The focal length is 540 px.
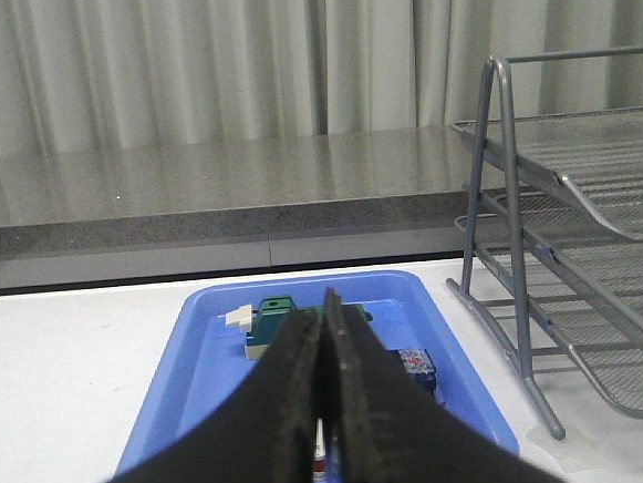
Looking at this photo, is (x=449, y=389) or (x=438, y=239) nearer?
(x=449, y=389)

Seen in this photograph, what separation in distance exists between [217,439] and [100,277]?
2.390ft

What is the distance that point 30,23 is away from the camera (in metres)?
1.198

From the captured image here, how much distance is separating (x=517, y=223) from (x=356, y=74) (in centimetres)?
95.3

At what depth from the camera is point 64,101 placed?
4.147 feet

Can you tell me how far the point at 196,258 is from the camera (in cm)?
73.7

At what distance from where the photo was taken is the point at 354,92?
131.5 centimetres

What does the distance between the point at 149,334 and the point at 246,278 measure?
6.30 inches

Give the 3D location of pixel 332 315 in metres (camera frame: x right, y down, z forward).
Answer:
(0.002, 0.015, 0.112)

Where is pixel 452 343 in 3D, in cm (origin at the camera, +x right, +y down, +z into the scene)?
(11.4, 8.9, 48.2)

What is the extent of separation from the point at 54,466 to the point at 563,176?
16.71 inches

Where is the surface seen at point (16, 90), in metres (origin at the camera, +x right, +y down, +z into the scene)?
(-0.707, -0.350, 1.252)

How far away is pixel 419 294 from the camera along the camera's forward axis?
581 mm

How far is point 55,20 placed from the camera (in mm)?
1208

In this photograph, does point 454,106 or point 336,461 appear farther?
point 454,106

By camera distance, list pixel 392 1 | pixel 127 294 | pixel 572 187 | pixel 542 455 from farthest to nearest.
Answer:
1. pixel 392 1
2. pixel 127 294
3. pixel 542 455
4. pixel 572 187

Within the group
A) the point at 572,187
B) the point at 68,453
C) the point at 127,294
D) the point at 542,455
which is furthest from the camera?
the point at 127,294

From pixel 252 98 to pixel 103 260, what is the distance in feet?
2.217

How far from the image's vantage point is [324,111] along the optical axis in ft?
4.365

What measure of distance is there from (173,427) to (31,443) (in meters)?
0.117

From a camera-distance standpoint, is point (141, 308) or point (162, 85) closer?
point (141, 308)

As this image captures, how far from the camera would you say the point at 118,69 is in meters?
1.250

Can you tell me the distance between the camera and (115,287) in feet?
2.434
